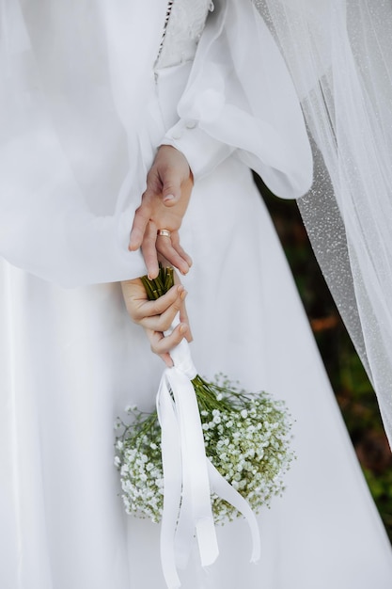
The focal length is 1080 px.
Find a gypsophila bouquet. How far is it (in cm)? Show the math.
Pixel: (226, 442)
Edge pixels: (118, 437), (290, 448)
Size in the image = sqrt((290 - 118)^2 + (448 - 437)^2) = 172 px
Actual size ≈ 21.1 cm
Distance from the camera = focal length * actual size / size in the image = 1080 * 21.1 / 172 = 132.5 cm
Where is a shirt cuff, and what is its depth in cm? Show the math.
Pixel: (197, 147)
Edge pixels: (169, 129), (219, 163)
Size in the image = sqrt((219 - 169)^2 + (163 - 129)^2) = 60 px
Actual size ≈ 8.2 cm
Distance from the camera = focal length * actual size / size in the image = 1080 * 8.2 / 60 = 147.6 cm
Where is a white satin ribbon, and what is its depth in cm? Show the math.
Pixel: (190, 475)
Edge pixels: (177, 321), (203, 565)
Size in the image = sqrt((203 - 177)^2 + (565 - 321)^2) = 245 px
Actual size ≈ 29.6 cm
Distance from the camera = focal length * actual size / size in the image = 1080 * 29.6 / 245 = 130.5 cm
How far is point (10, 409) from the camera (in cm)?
137.3
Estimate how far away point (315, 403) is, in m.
1.540
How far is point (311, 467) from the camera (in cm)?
151.8
